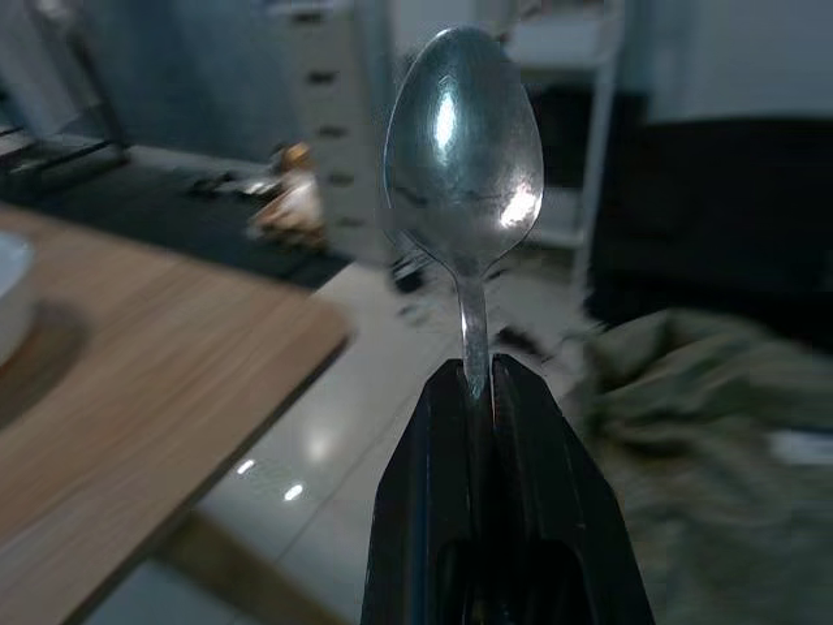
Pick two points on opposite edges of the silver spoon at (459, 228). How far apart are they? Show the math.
Actual span ≈ 3.1 cm
Edge pixels: (401, 228), (530, 228)
Span in pixels = 530 - 401 = 129 px
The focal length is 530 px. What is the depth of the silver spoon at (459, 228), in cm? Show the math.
Depth = focal length · actual span / span in pixels = 530 · 3.1 / 129 = 12.7 cm
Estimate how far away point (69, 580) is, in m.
0.195
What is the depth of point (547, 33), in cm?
109.0
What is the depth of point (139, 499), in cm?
21.9
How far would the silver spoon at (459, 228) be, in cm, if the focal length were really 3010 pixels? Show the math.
Depth = focal length · actual span / span in pixels = 3010 · 3.1 / 129 = 72.3 cm
